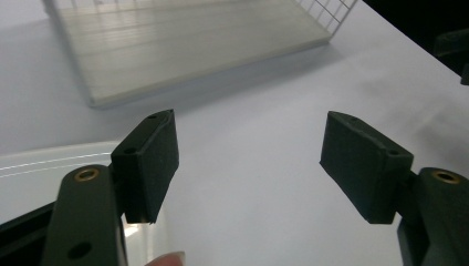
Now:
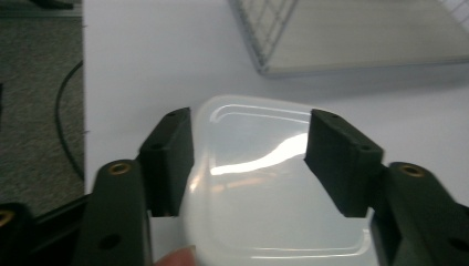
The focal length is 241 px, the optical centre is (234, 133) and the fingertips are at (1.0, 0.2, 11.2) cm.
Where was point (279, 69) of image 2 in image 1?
[109, 97]
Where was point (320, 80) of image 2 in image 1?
[164, 96]
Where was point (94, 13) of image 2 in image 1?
out of view
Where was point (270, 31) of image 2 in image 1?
[98, 59]
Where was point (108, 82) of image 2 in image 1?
out of view
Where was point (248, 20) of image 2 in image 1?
[73, 52]
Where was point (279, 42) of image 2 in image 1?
[108, 69]
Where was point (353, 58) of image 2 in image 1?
[197, 66]
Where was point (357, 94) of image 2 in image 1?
[208, 101]
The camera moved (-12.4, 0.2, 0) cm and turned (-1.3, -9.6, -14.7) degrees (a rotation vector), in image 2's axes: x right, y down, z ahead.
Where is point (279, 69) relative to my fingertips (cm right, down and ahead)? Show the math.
Match in image 1: (109, 97)
Lens distortion: small
Corrected for the turn = (109, 97) rotated by (1.3, 9.6, 14.7) degrees = (168, 70)
Disparity in x = 168 - 279 = -111 px
Pixels from centre = 168 - 234 = -66 px
Depth = (focal length × move right - pixels from centre × move ahead) / disparity = (241 × (-12.4) - (-66) × 0) / (-111) = (-2988.4 - 0) / (-111) = -2988.4 / (-111) = 26.9 cm
Right of the camera = (x - centre x) × depth / focal length = (279 - 234) × 26.9 / 241 = 5.0 cm
Down from the camera = (y - centre y) × depth / focal length = (69 - 133) × 26.9 / 241 = -7.1 cm
Offset = (right, down, depth) - fingertips = (5.0, -7.1, 26.9) - (1.0, 0.2, 11.2) = (4.0, -7.3, 15.7) cm
Between the fingers? no
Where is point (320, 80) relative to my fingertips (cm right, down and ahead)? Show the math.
Match in image 1: (164, 96)
Lens distortion: small
Corrected for the turn = (164, 96) rotated by (1.3, 9.6, 14.7) degrees = (217, 81)
Disparity in x = 217 - 320 = -103 px
Pixels from centre = 217 - 234 = -17 px
Depth = (focal length × move right - pixels from centre × move ahead) / disparity = (241 × (-12.4) - (-17) × 0) / (-103) = (-2988.4 - 0) / (-103) = -2988.4 / (-103) = 29.0 cm
Right of the camera = (x - centre x) × depth / focal length = (320 - 234) × 29.0 / 241 = 10.3 cm
Down from the camera = (y - centre y) × depth / focal length = (80 - 133) × 29.0 / 241 = -6.4 cm
Offset = (right, down, depth) - fingertips = (10.3, -6.4, 29.0) - (1.0, 0.2, 11.2) = (9.3, -6.6, 17.8) cm
Between the fingers? no
